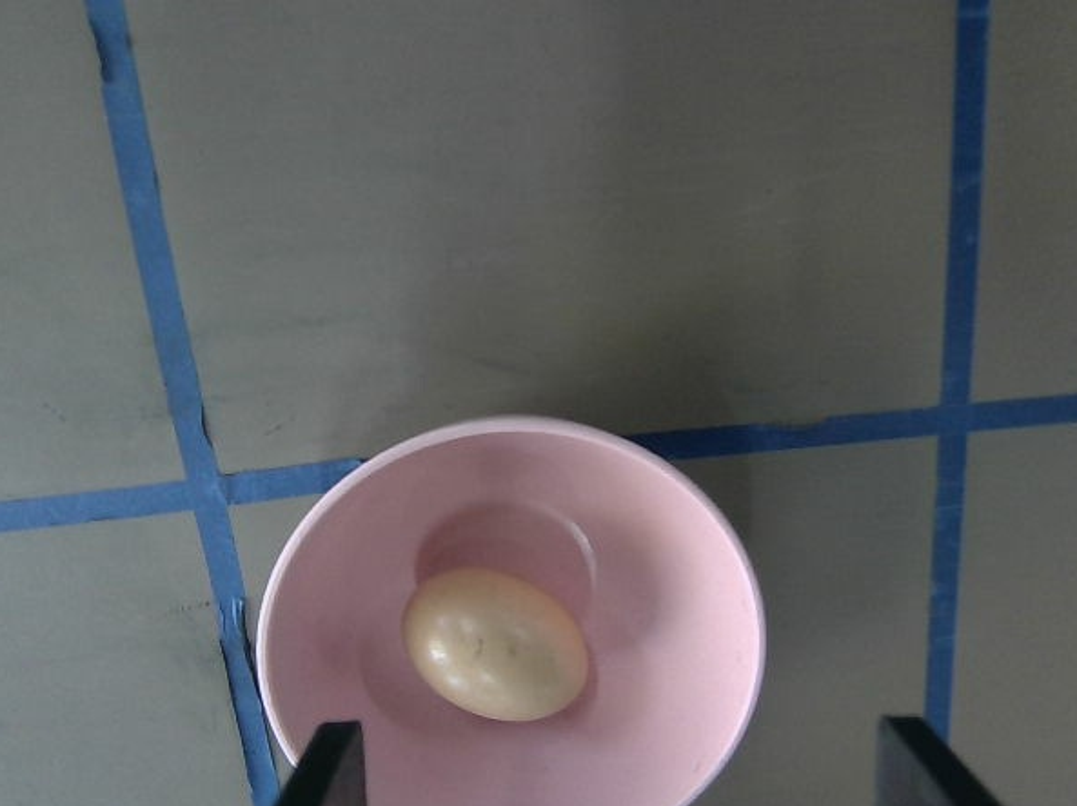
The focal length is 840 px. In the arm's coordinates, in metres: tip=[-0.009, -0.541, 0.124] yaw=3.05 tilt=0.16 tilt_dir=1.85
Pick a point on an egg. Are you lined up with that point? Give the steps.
Egg: at (491, 639)
Where the gripper would land: (568, 533)
Offset right in the picture ≈ -0.024 m
Offset up in the picture ≈ -0.023 m
Picture right, in the arm's axes = (cos(yaw), sin(yaw)) = (cos(3.05), sin(3.05)) = (-0.996, 0.091)
Picture up, in the arm's axes = (-sin(yaw), cos(yaw)) = (-0.091, -0.996)
Move = offset right × picture right + offset up × picture up = -0.024 × (-0.996, 0.091) + (-0.023) × (-0.091, -0.996) = (0.026, 0.021) m
New position = tip + move = (-0.009, -0.541) + (0.026, 0.021) = (0.017, -0.520) m
Distance to move = √(0.026² + 0.021²) = 0.033 m
Lined up (within 0.02 m)? 0.033 ≥ 0.02, so no
